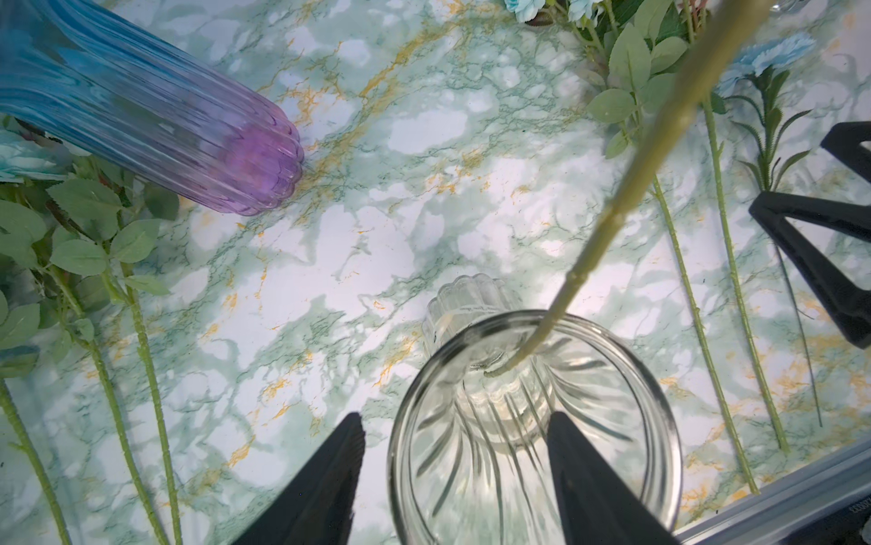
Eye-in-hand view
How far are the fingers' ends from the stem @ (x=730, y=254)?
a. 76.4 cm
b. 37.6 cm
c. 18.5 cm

b

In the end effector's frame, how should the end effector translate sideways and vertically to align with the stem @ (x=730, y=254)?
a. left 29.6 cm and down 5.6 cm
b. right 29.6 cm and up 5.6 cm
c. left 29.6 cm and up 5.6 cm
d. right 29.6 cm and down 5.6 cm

d

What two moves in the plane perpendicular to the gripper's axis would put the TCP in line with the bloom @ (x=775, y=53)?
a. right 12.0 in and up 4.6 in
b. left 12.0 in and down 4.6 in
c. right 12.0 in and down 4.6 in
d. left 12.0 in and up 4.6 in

a

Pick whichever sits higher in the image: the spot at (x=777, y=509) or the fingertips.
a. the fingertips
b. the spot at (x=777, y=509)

a

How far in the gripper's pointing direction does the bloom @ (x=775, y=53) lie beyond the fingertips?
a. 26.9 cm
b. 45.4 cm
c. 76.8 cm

a

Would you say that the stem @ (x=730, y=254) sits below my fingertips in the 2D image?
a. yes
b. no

b

